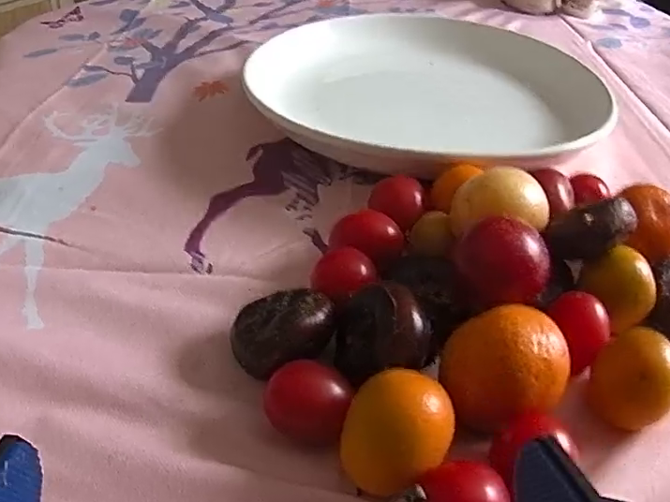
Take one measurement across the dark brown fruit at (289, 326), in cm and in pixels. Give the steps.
Real size ~ 4.1 cm
Opposite edges: (233, 351), (333, 307)
Size in the image = sqrt((333 - 233)**2 + (351 - 307)**2) = 109 px
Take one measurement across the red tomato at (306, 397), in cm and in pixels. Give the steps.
Real size ~ 2.7 cm
Opposite edges: (293, 438), (319, 361)
Size in the image = sqrt((319 - 293)**2 + (438 - 361)**2) = 81 px
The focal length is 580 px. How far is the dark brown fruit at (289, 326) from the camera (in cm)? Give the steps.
Depth = focal length * real size / size in the image = 580 * 4.1 / 109 = 21.8 cm
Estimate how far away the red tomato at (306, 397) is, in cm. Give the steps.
Depth = focal length * real size / size in the image = 580 * 2.7 / 81 = 19.3 cm
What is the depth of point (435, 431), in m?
0.162
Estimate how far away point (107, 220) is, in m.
0.316
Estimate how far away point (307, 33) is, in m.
0.435
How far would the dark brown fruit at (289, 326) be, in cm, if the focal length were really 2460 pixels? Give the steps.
Depth = focal length * real size / size in the image = 2460 * 4.1 / 109 = 92.5 cm
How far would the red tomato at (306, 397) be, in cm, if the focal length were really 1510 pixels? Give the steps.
Depth = focal length * real size / size in the image = 1510 * 2.7 / 81 = 50.3 cm
